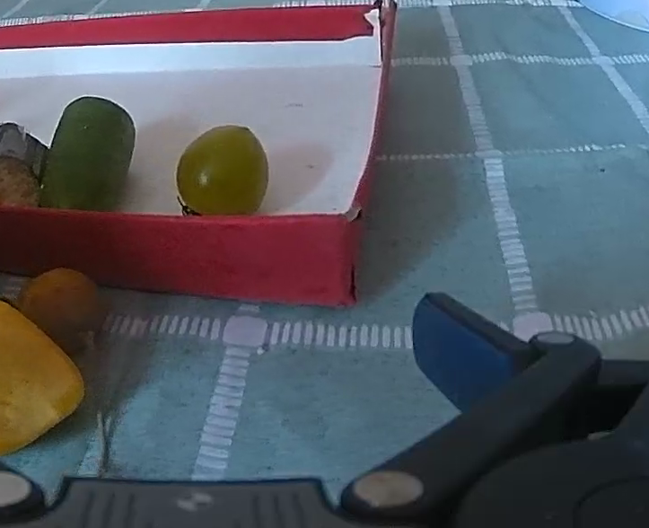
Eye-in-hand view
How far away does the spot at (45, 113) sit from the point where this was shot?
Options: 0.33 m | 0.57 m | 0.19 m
0.33 m
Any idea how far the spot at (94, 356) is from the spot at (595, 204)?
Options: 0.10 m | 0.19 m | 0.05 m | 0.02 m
0.19 m
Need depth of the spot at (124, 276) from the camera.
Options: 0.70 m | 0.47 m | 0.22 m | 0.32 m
0.22 m
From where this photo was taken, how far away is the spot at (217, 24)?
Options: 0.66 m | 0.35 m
0.35 m
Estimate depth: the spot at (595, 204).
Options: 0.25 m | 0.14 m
0.25 m
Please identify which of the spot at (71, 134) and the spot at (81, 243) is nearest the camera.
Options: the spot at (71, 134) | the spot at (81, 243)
the spot at (81, 243)
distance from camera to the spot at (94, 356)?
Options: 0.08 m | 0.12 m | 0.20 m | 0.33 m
0.20 m
